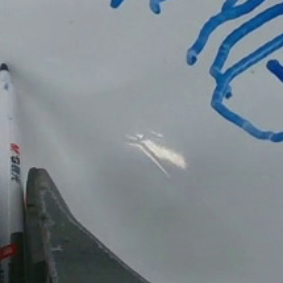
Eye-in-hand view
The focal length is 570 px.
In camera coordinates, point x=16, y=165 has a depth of 0.139 m.
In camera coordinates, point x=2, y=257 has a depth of 0.097 m.
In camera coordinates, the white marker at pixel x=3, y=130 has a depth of 0.154 m.
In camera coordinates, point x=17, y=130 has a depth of 0.158 m.
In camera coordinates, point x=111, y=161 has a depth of 0.200 m.
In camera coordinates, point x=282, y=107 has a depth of 0.176 m.
